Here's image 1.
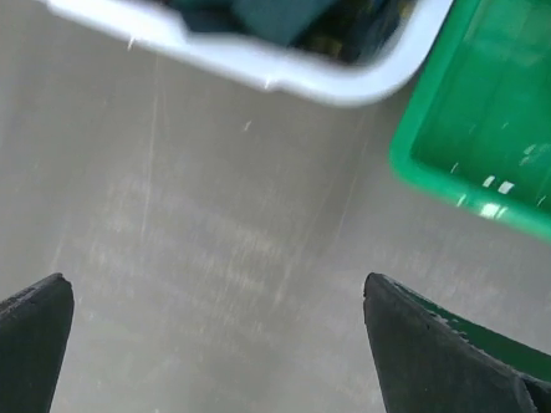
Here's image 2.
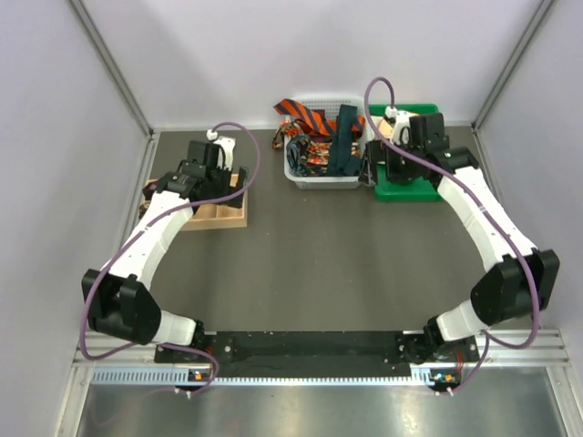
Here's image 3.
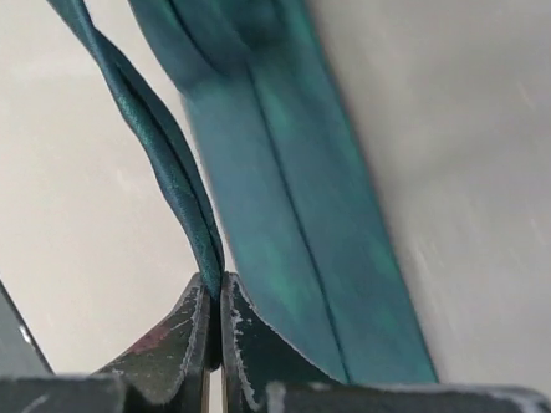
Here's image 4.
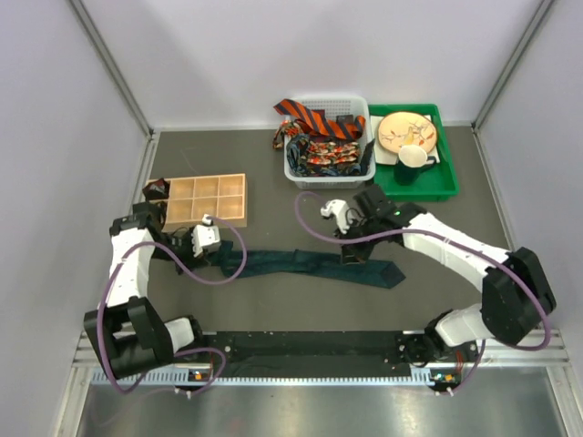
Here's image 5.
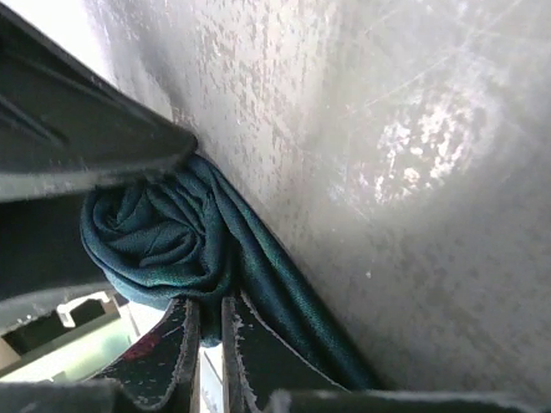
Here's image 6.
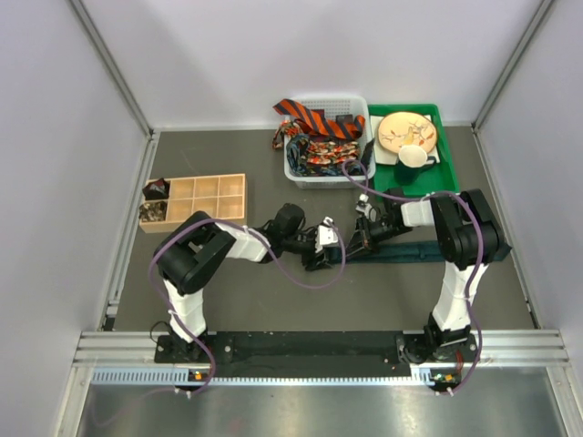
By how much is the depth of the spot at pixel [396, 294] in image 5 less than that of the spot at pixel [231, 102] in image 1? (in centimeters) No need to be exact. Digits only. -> 27
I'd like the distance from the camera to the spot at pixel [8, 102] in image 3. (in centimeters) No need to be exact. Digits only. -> 23
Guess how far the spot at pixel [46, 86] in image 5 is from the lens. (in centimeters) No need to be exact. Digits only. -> 14
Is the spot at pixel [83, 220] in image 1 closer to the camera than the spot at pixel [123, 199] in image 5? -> No.
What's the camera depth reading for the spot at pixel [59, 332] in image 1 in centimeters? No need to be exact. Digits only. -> 13
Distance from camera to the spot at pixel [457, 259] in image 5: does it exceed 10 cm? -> No.
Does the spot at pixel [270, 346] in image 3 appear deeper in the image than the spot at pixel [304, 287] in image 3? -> No.
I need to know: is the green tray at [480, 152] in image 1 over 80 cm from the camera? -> No.
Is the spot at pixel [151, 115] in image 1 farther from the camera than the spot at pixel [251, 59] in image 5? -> Yes.
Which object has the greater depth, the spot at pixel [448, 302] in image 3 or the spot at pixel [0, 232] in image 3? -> spot at pixel [0, 232] in image 3
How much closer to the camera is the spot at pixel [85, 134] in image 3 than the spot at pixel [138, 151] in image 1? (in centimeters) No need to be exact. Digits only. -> 14
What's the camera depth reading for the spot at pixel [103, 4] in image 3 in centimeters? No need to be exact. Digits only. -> 21
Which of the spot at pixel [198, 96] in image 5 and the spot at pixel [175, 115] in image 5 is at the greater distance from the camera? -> spot at pixel [175, 115] in image 5
